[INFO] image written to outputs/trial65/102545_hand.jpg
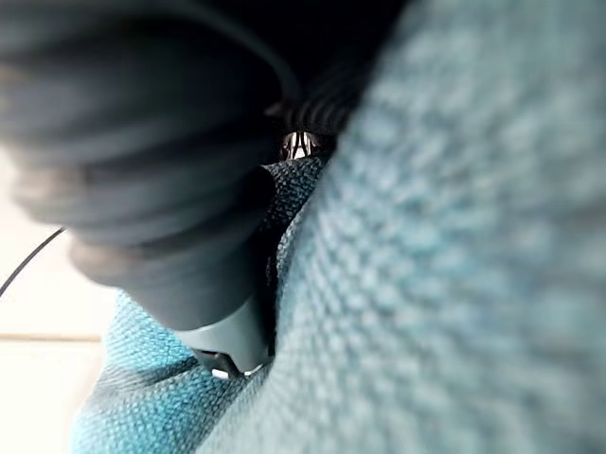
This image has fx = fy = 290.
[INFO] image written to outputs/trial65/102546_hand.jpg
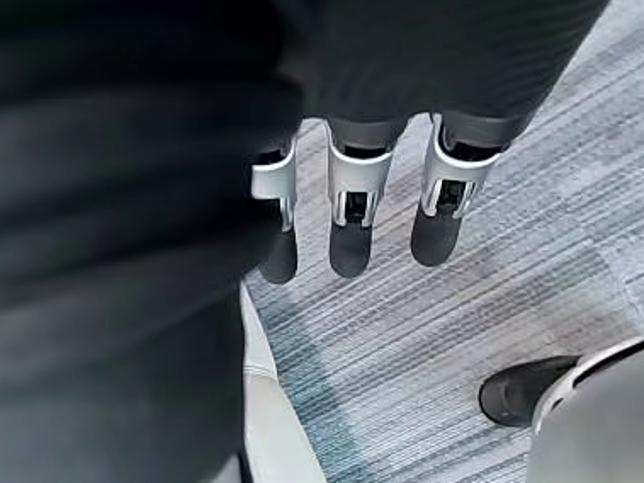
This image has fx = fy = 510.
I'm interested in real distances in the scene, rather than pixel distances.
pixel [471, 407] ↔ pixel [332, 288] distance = 211 mm
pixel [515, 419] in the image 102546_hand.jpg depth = 495 mm
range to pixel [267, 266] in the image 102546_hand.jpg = 153 mm
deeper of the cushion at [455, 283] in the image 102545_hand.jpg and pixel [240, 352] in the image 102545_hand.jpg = Pixel [240, 352] in the image 102545_hand.jpg
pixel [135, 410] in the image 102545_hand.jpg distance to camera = 90 mm
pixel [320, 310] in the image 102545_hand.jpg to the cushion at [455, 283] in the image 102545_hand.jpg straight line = 34 mm
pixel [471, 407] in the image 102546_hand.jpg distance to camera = 538 mm
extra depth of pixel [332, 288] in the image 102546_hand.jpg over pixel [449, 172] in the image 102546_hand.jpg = 485 mm
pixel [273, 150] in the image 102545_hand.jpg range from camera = 64 mm
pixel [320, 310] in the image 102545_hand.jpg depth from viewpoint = 71 mm
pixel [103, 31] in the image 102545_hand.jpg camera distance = 32 mm
